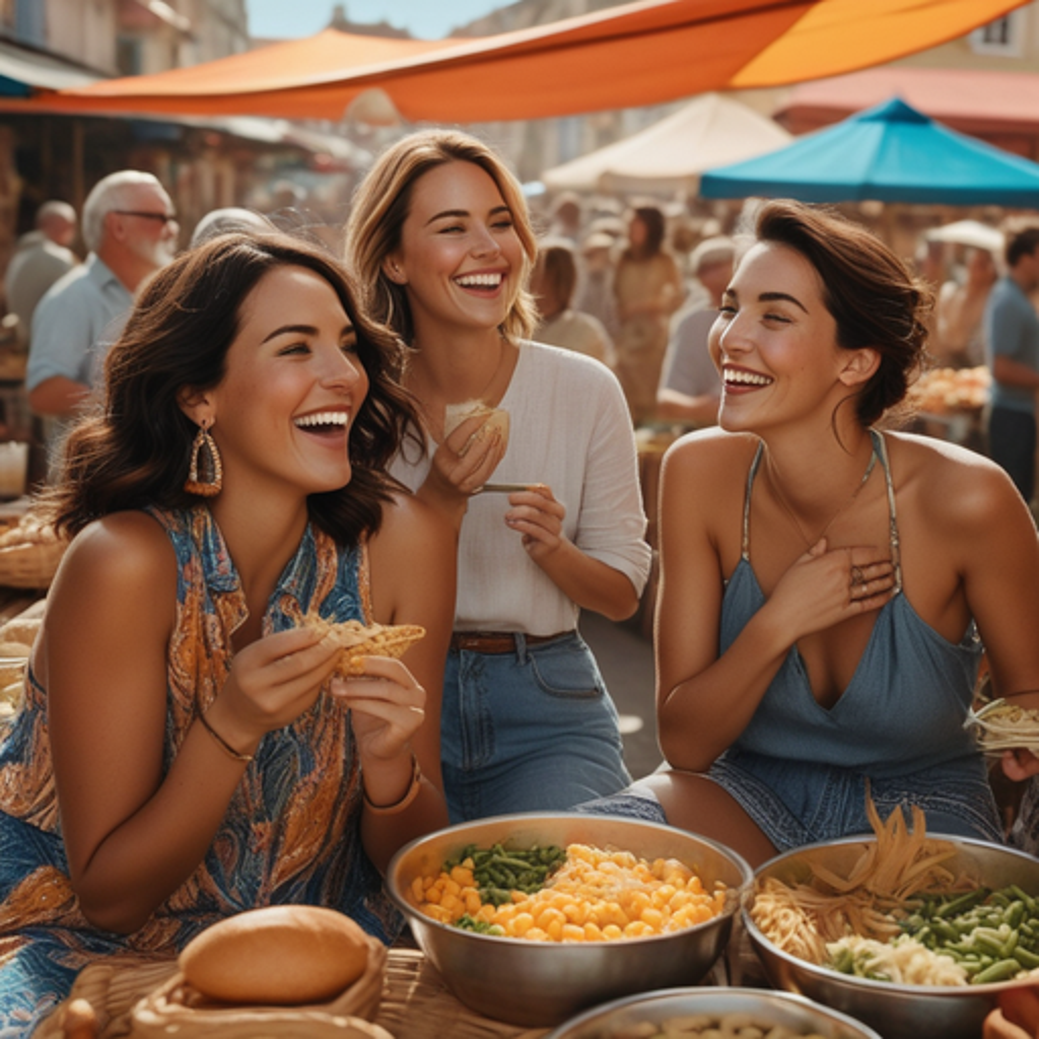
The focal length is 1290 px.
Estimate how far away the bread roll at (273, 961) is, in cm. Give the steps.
Edges: (178, 959), (367, 951)
Actual size ~ 23.0 cm
Size in pixels = sqrt((367 - 178)**2 + (959 - 951)**2) = 189 px
Depth = focal length * actual size / size in pixels = 1290 * 23.0 / 189 = 157.0 cm
